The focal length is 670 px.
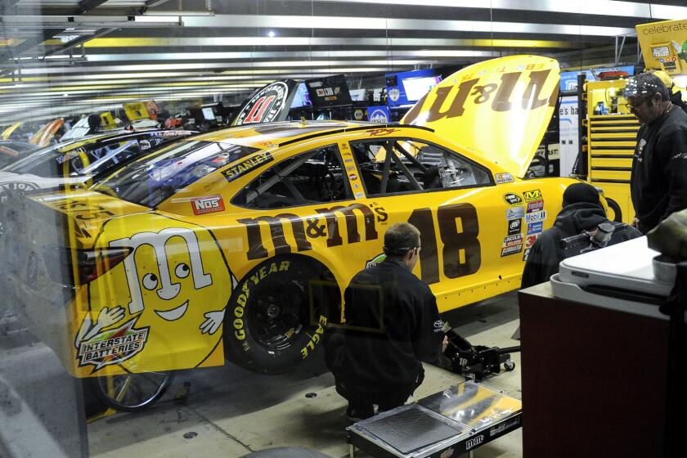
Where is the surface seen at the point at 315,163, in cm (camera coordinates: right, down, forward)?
(-15, -35, 356)

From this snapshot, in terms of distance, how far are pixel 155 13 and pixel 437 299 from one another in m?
2.17

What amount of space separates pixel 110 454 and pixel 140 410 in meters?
0.29

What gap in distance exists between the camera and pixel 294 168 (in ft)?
11.5

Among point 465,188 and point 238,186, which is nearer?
point 238,186

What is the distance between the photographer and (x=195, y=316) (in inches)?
121

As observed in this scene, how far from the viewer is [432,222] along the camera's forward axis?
3.85 meters

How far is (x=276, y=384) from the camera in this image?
359cm

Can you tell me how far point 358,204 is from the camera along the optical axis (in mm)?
3646

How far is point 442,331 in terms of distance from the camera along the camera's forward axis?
10.8 feet

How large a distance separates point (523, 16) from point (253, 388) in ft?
9.72

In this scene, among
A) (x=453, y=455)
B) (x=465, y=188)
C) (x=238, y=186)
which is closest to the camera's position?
(x=453, y=455)

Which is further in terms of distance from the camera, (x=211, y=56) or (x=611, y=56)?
(x=611, y=56)

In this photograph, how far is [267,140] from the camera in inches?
138

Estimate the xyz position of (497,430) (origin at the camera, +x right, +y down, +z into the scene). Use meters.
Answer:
(0.66, 0.86, 2.85)

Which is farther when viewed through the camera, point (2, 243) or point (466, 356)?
point (466, 356)

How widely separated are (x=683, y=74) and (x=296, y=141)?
2.78 m

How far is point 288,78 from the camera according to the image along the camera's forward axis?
12.0ft

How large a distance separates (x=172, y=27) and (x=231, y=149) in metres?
0.65

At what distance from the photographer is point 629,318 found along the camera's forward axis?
3.51 feet

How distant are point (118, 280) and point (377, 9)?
2.26 metres

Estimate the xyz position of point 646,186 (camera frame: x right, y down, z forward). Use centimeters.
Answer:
(156, -22, 344)

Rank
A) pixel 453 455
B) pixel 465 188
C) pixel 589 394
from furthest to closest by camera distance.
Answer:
pixel 465 188 → pixel 453 455 → pixel 589 394
